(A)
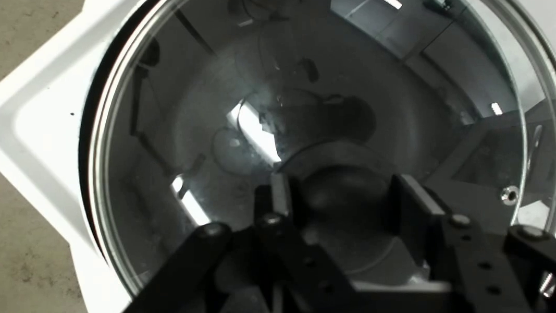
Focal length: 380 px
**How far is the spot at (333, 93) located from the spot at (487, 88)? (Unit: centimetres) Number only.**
8.2

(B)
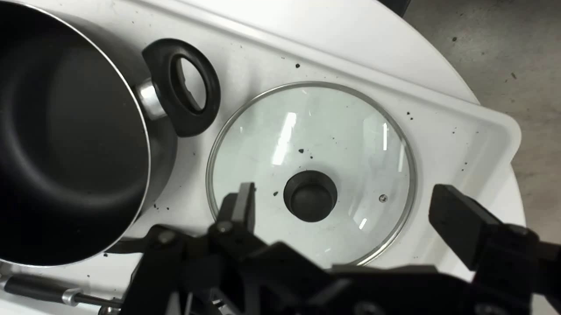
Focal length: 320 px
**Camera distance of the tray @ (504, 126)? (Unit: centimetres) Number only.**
33.2

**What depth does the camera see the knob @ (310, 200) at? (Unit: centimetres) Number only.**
34.7

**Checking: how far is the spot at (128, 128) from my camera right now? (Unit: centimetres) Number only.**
38.3

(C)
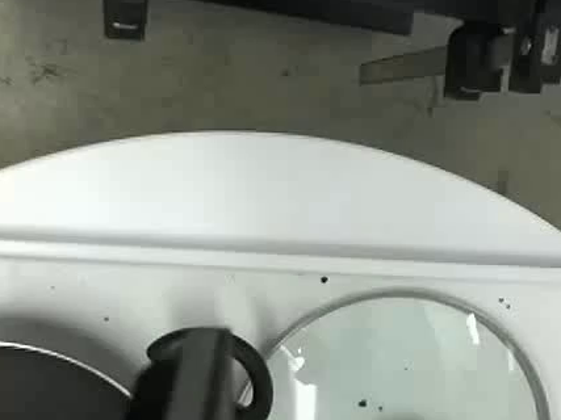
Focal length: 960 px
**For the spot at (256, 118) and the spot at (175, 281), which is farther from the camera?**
spot at (256, 118)

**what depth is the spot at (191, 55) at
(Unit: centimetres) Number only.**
149.2

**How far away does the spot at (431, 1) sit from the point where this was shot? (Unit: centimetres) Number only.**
52.9

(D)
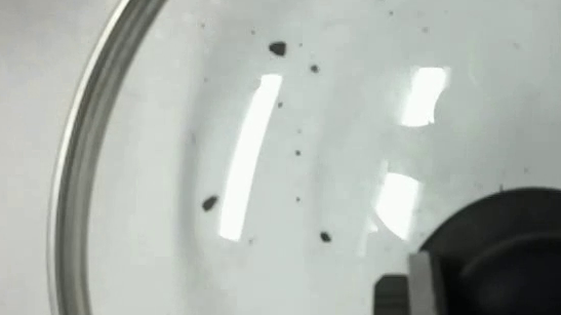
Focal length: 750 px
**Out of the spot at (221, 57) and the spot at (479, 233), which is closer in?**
spot at (479, 233)

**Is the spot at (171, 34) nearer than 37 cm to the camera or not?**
yes

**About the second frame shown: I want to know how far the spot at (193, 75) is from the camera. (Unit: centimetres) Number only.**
36.0

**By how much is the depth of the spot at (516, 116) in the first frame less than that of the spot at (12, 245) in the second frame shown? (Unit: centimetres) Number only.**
13.1

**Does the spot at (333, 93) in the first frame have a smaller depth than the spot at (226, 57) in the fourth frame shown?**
yes

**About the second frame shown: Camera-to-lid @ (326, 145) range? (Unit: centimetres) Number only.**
37.4

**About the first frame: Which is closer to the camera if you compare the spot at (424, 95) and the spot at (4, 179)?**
spot at (424, 95)

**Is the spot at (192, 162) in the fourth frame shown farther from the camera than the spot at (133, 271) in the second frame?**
no

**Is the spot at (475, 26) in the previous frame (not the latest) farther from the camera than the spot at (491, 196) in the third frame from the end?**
yes

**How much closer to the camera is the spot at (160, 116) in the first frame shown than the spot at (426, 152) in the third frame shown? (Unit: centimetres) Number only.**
137.2

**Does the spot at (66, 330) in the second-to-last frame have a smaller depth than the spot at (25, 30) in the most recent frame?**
no

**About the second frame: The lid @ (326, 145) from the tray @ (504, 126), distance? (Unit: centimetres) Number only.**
18.4

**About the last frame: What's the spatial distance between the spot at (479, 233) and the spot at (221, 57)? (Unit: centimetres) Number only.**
14.4

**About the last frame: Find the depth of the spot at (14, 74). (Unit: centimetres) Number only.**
28.5

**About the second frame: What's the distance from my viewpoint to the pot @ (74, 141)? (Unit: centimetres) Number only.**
39.2

